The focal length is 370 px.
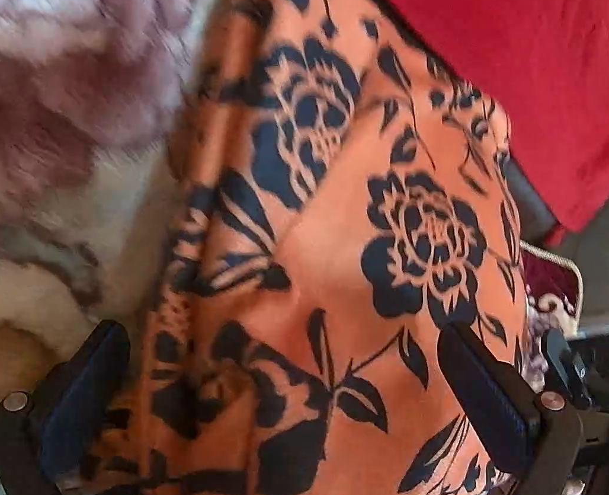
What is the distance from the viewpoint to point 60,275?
7.8 cm

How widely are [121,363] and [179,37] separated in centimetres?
11.0

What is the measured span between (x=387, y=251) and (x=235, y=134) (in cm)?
6.4

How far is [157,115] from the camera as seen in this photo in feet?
0.332

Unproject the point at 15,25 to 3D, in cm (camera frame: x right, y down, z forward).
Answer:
(-7.8, -5.9, 6.0)

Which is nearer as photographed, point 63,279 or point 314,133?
point 63,279

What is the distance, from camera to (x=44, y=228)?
73mm

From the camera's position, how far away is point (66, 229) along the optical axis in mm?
78

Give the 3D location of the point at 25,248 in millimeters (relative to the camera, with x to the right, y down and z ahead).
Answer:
(-68, 2, 69)

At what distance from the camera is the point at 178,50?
0.107 metres

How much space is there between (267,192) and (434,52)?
0.285 m

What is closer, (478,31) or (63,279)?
(63,279)

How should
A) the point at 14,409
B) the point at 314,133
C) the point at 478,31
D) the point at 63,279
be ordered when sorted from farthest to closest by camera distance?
1. the point at 478,31
2. the point at 314,133
3. the point at 63,279
4. the point at 14,409

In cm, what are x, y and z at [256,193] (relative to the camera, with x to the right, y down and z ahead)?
(-1.3, -1.4, 9.6)

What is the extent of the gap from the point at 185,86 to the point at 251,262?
2.60 inches

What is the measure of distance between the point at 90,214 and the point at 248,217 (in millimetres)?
43

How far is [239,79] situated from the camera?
3.95 inches

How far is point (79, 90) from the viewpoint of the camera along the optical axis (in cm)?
8.0

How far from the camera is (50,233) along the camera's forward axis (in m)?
0.074

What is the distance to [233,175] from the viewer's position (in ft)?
0.307

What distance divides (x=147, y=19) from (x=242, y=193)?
73mm

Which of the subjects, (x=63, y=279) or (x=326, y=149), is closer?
(x=63, y=279)

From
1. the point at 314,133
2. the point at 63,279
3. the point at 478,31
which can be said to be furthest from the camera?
the point at 478,31
